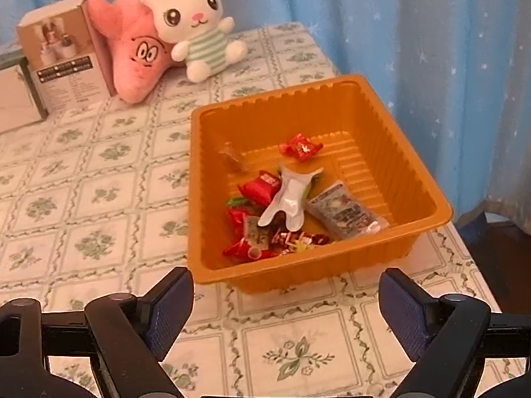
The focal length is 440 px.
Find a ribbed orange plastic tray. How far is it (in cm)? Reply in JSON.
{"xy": [367, 153], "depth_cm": 48.9}
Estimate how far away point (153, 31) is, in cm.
69.8
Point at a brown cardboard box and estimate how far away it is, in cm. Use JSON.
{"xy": [69, 56], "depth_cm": 67.8}
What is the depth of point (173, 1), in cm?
66.1
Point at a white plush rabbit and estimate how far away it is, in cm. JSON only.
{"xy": [187, 17], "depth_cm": 66.1}
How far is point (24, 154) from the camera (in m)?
0.634
